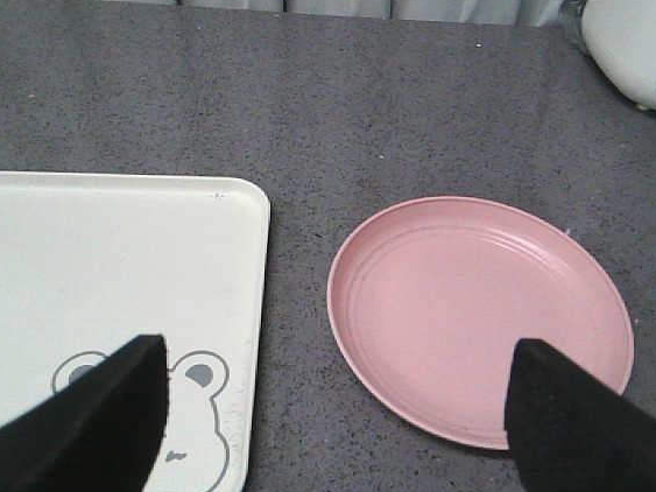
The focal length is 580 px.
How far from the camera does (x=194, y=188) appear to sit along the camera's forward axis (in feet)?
1.532

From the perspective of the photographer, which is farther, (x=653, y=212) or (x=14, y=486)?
(x=653, y=212)

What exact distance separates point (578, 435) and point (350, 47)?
60.9 cm

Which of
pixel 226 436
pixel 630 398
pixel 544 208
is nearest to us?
pixel 226 436

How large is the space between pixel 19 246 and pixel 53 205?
4.3cm

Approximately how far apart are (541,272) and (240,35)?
0.429 metres

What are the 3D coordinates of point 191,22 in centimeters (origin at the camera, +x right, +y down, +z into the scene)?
(-15.6, -25.6, 66.3)

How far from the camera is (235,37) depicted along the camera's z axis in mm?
646

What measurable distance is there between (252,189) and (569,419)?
38.8cm

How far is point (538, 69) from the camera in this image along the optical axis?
62.8 centimetres

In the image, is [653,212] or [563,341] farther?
[653,212]

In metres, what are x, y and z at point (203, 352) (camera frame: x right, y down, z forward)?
(-0.079, 0.068, 0.371)

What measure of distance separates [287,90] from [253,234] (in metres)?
0.208

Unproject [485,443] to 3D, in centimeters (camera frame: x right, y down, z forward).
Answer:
(8.7, 10.9, 32.1)

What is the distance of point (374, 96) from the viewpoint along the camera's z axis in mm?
580

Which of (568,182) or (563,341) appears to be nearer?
(563,341)

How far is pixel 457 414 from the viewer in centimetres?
34.6

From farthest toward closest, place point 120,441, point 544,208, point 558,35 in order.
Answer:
point 558,35
point 544,208
point 120,441

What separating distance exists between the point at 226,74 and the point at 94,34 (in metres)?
0.163

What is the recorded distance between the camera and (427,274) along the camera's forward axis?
0.417 m

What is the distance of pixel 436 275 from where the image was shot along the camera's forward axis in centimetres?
41.7

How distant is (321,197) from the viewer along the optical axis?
47.6 centimetres

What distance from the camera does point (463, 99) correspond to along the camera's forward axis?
0.582m
